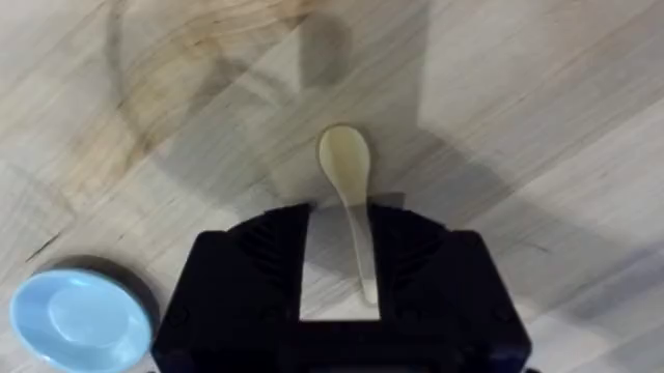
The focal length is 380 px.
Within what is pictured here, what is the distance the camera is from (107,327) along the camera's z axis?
23.0cm

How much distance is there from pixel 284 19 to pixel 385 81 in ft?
0.177

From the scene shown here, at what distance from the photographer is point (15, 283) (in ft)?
0.724

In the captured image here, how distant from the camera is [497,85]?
184mm

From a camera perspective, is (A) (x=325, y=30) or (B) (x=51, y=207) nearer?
(A) (x=325, y=30)

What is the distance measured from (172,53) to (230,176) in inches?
2.55

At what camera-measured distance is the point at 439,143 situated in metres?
0.195

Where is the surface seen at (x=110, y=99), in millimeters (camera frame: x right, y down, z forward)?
(-108, -39, 182)

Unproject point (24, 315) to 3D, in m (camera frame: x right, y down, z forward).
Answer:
(-0.179, 0.077, 0.217)

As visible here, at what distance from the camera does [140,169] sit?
19.6 centimetres

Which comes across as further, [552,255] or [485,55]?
[552,255]

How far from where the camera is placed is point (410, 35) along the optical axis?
174 mm

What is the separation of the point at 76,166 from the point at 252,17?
0.119 meters

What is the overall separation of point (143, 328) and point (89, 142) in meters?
0.113

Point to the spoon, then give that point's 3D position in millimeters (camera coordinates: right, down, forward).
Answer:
(351, 191), at (8, 5, 199)

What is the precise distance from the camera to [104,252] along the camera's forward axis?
0.703ft

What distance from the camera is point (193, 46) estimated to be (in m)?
0.173

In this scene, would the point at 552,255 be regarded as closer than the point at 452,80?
No
